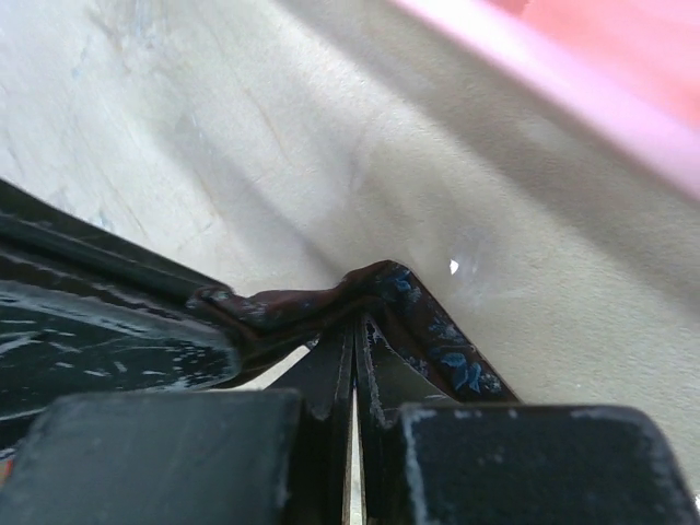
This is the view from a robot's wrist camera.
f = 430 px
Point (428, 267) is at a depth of 5.6 inches.
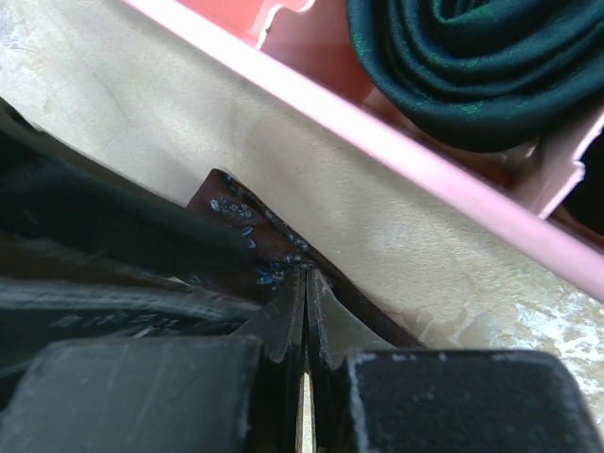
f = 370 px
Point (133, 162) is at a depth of 7.5 inches.
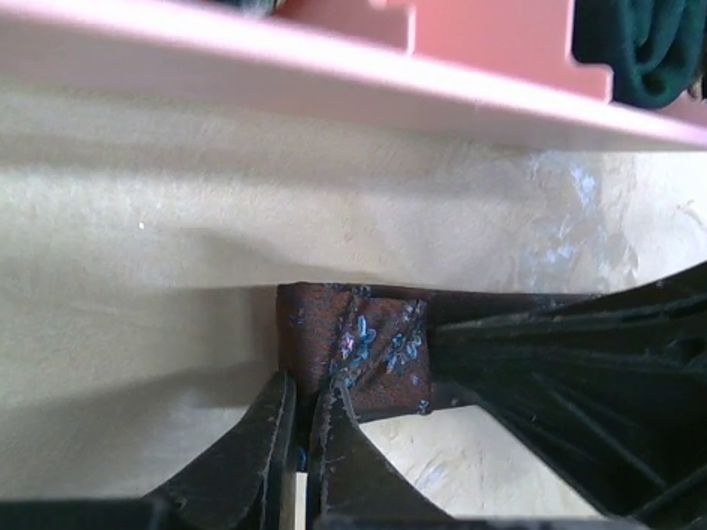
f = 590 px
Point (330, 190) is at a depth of 7.2 inches.
